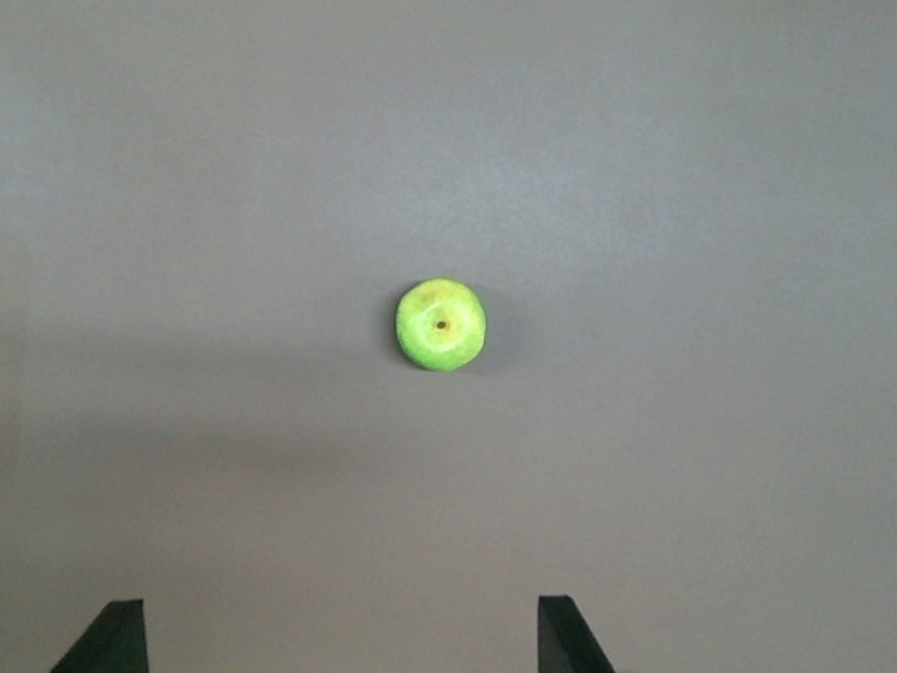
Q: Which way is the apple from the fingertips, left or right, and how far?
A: 6.0 cm right
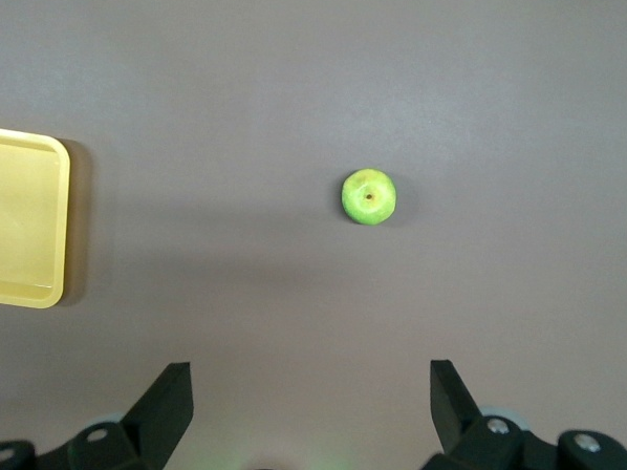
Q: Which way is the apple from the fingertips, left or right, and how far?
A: 5.8 cm right
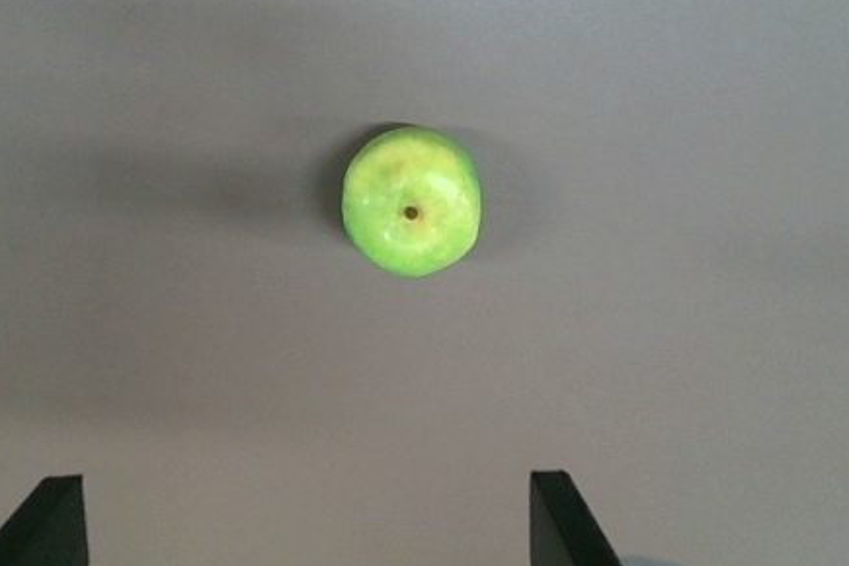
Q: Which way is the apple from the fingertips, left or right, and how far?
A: 4.2 cm right
